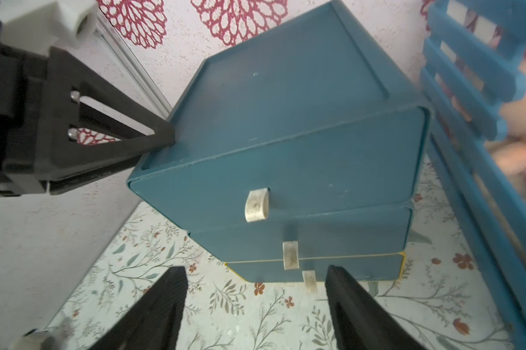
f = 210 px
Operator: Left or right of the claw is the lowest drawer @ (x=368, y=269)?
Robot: Right.
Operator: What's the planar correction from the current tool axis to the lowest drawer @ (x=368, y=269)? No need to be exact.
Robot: Right 12 cm, then down 10 cm.
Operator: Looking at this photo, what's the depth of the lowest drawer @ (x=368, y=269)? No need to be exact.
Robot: About 21 cm.
